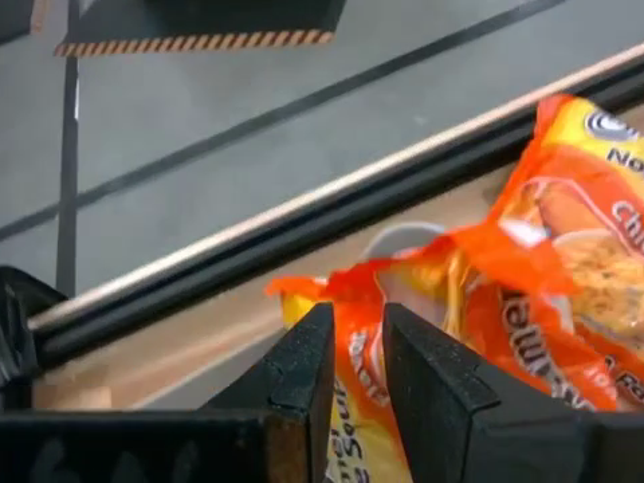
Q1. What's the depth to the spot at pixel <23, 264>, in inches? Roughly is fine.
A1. 59 in

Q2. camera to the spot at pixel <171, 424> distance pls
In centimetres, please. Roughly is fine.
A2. 3 cm

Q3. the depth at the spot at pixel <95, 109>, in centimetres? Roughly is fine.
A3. 187 cm

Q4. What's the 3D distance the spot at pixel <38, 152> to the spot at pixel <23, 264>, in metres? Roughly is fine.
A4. 0.57 m

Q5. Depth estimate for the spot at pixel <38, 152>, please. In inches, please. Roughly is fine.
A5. 71 in

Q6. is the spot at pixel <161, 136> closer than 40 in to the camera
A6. Nope

